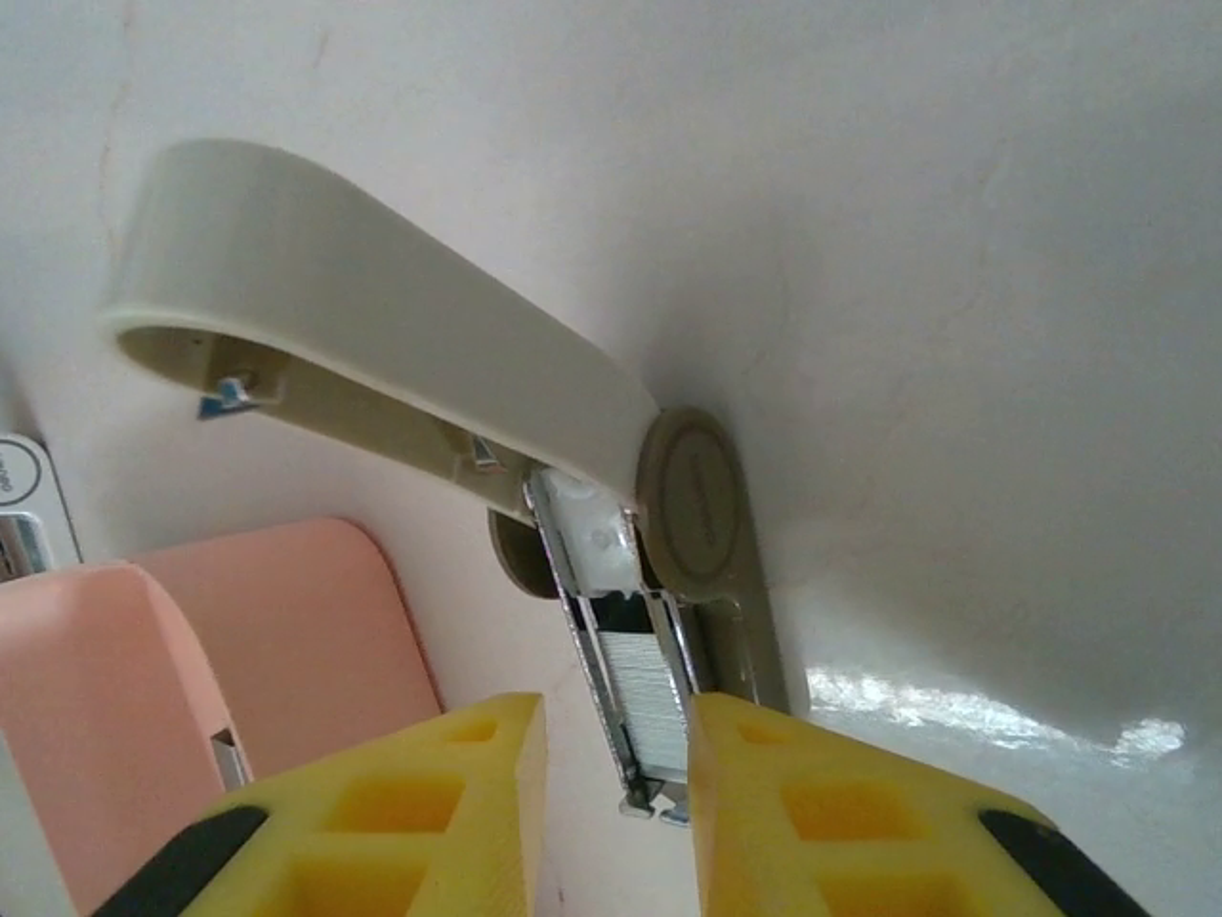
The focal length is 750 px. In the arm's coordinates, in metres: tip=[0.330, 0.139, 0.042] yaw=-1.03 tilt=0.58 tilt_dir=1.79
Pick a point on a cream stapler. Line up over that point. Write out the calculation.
Cream stapler: pixel (382, 287)
Going straight down, the gripper lands at: (659, 686)
Gap right in the picture: about -0.004 m
Gap up in the picture: about 0.055 m
Picture right, in the arm's axes = (cos(yaw), sin(yaw)) = (cos(-1.03), sin(-1.03)) = (0.515, -0.857)
Picture up, in the arm's axes = (-sin(yaw), cos(yaw)) = (0.857, 0.515)
Move = gap right * picture right + gap up * picture up = -0.004 * (0.515, -0.857) + 0.055 * (0.857, 0.515) = (0.045, 0.032) m
Target = tip + move = (0.330, 0.139) + (0.045, 0.032) = (0.375, 0.171) m
Distance to move = sqrt(0.045^2 + 0.032^2) = 0.055 m
Lined up to begin with (within 0.02 m)? 0.055 >= 0.02, so no
